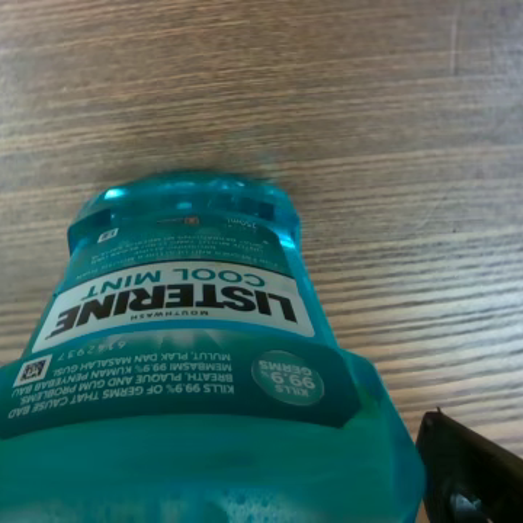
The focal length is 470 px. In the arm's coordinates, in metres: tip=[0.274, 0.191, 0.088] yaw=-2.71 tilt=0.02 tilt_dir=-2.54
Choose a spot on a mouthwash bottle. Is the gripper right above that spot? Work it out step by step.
Mouthwash bottle: pixel (185, 407)
Going straight down, the gripper lands at: (194, 241)
Gap right in the image ≈ -0.002 m
Gap up in the image ≈ 0.025 m (measured in the arm's xy plane; from this camera angle, the point appears below the landing spot)
Image right, in the arm's axes = (cos(yaw), sin(yaw)) = (cos(-2.71), sin(-2.71)) = (-0.908, -0.418)
Image up, in the arm's axes = (-sin(yaw), cos(yaw)) = (0.418, -0.908)
Move = gap right · image right + gap up · image up = -0.002 · (-0.908, -0.418) + 0.025 · (0.418, -0.908) = (0.012, -0.022) m
Goal = tip + move = (0.274, 0.191) + (0.012, -0.022) = (0.286, 0.169) m
Distance to move = √(0.012² + (-0.022)²) = 0.025 m
Lined up (within 0.02 m)? 0.025 ≥ 0.02, so no
